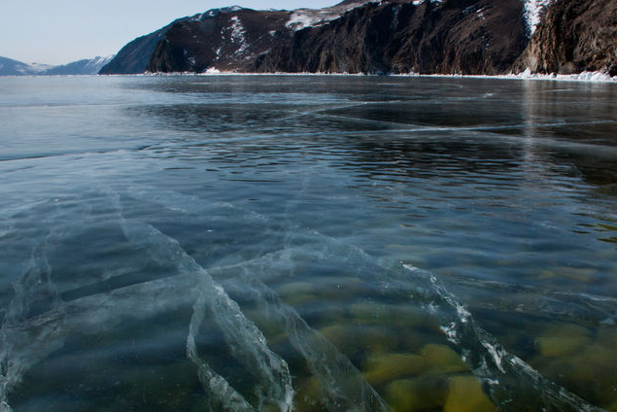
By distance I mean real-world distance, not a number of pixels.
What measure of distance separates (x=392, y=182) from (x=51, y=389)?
8.44 m

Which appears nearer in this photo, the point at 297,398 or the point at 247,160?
the point at 297,398

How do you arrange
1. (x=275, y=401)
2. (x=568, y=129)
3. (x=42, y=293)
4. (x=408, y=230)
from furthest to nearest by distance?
(x=568, y=129), (x=408, y=230), (x=42, y=293), (x=275, y=401)

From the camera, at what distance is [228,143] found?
18.2m

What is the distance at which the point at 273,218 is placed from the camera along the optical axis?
28.1ft

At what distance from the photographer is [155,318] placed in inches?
196

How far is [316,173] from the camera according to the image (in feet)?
40.7

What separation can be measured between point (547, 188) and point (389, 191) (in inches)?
124

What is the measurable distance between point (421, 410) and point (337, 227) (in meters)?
4.56

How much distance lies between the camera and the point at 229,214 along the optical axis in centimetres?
884

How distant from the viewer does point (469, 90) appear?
58.5 meters

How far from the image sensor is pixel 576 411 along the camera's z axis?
3380mm

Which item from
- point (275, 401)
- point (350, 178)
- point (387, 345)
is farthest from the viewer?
point (350, 178)

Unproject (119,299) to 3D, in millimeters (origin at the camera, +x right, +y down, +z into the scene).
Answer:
(-1943, 972, 5403)

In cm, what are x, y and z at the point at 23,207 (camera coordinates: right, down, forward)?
(-510, 4, 954)

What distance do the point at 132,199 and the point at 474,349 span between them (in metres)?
7.57

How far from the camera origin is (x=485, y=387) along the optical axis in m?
3.71

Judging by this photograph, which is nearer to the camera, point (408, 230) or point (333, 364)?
point (333, 364)

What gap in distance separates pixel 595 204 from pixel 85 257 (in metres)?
8.18

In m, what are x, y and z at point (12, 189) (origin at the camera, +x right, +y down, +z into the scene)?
(-6.11, -0.32, 11.01)

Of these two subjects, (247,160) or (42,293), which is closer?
(42,293)

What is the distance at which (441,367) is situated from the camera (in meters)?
3.98

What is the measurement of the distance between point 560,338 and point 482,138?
1509 centimetres
